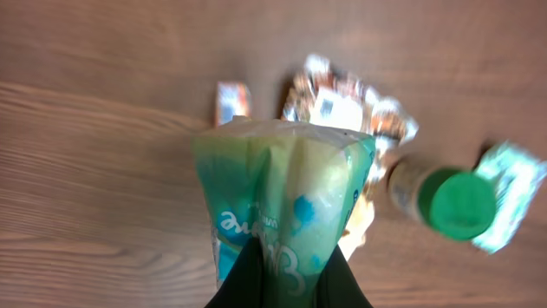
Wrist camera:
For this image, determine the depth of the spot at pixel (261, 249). Around 79 millimetres.
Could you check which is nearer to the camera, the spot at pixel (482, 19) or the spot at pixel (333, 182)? The spot at pixel (333, 182).
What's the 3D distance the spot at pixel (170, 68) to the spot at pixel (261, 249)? Around 264 millimetres.
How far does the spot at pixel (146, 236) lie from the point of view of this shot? Around 319 millimetres.
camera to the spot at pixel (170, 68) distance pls Around 293 millimetres.
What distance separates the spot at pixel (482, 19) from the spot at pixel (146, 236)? Around 446 millimetres.
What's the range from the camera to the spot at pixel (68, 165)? Around 301 millimetres.
